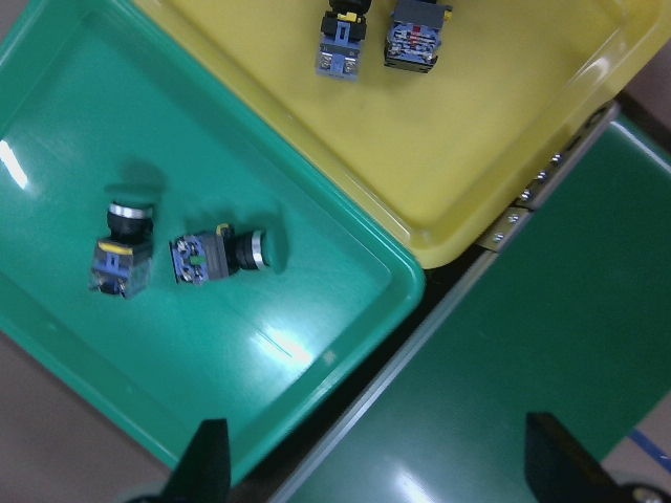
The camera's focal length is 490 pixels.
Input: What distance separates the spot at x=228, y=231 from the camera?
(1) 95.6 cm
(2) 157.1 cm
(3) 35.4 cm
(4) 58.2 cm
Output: 3
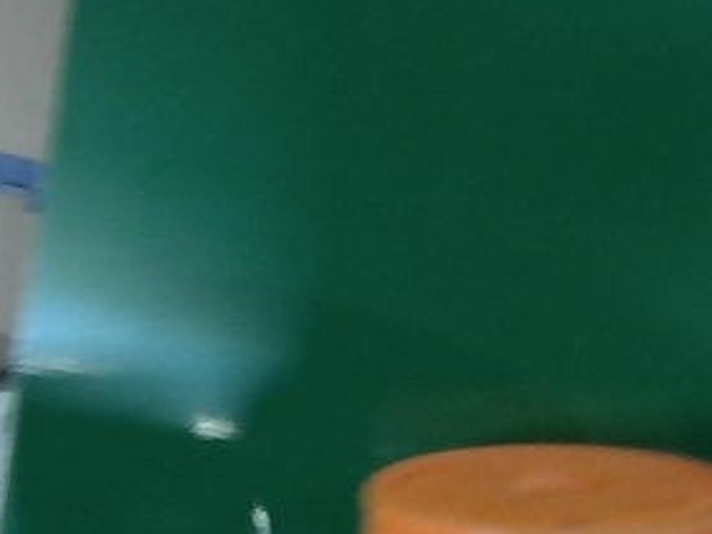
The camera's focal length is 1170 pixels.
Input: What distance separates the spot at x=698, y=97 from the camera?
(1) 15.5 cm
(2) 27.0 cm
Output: 1
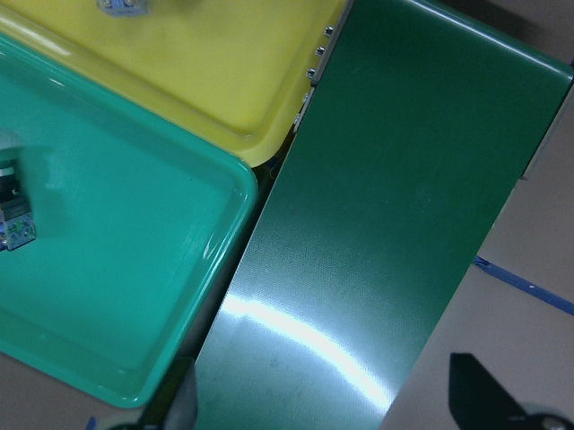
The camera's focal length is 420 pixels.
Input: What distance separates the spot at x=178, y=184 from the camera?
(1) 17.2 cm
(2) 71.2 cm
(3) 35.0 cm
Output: 3
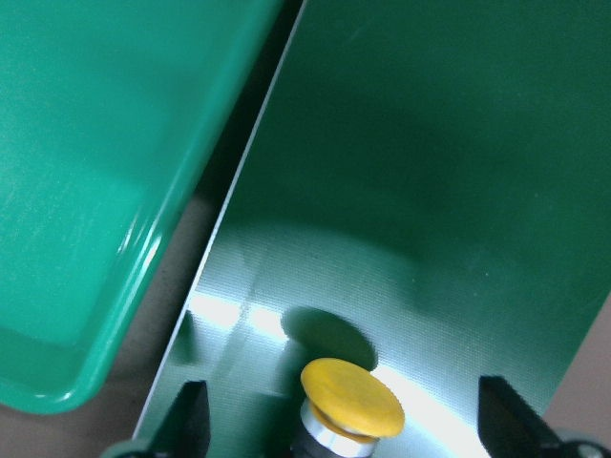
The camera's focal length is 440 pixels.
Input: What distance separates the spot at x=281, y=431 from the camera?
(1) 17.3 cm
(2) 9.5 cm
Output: 1
